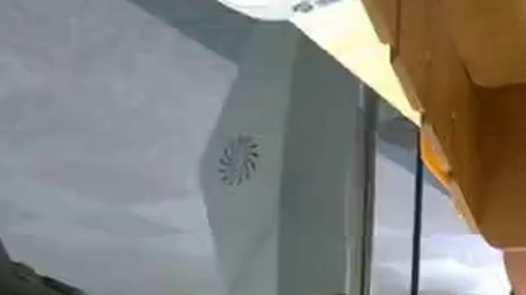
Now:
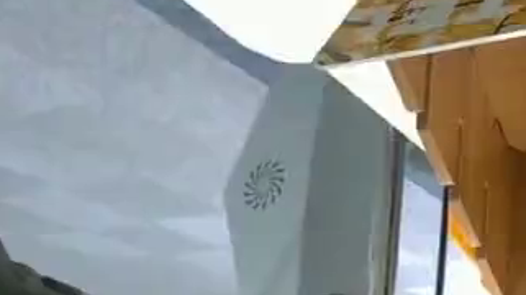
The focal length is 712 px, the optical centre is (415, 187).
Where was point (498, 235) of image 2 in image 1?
[467, 164]
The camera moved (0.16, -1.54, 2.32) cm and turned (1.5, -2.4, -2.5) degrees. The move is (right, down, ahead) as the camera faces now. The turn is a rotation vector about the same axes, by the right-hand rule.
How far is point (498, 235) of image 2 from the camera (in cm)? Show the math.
Same point in image 1: (467, 164)
Lens distortion: small
Corrected for the turn = (467, 164) rotated by (-1.5, 2.4, 2.5) degrees = (498, 186)
Disparity in y = 186 - 235 = -49 px
Pixels from centre = 186 - 187 = -1 px
Depth = (focal length × move down - pixels from centre × move ahead) / disparity = (712 × (-1.54) - (-1) × 2.32) / (-49) = (-1096.48 - (-2.32)) / (-49) = -1094.16 / (-49) = 22.3 cm
